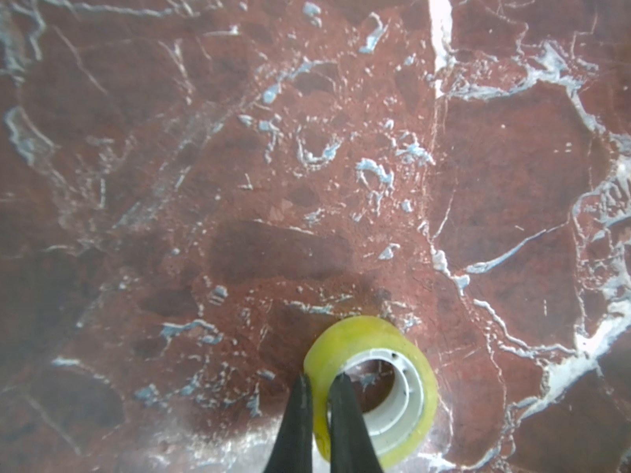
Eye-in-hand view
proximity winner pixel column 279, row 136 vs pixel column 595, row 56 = Pixel column 279, row 136
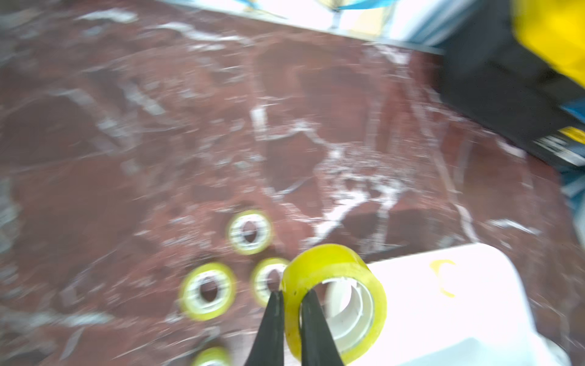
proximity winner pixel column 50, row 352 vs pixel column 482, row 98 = Pixel column 50, row 352
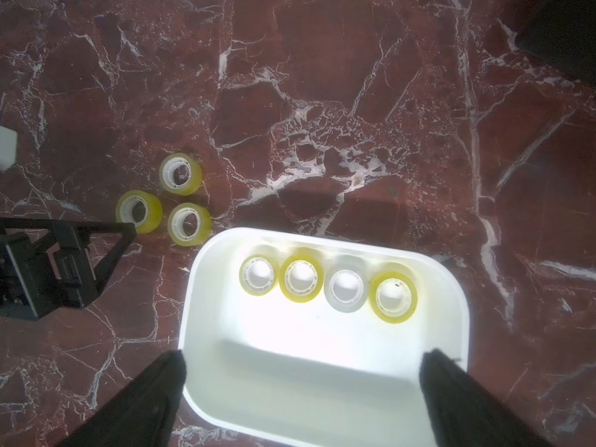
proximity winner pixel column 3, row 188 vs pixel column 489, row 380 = Pixel column 489, row 380
